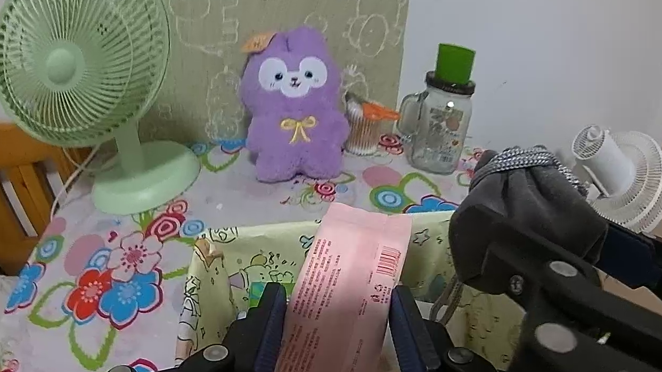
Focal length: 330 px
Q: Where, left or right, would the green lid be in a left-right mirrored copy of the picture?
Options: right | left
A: left
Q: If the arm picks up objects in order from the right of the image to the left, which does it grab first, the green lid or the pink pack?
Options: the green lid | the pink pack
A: the green lid
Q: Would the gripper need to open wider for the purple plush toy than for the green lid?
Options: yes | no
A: yes
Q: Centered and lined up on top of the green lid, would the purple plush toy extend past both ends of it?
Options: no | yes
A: yes
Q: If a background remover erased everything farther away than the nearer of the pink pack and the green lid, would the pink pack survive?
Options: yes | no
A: yes
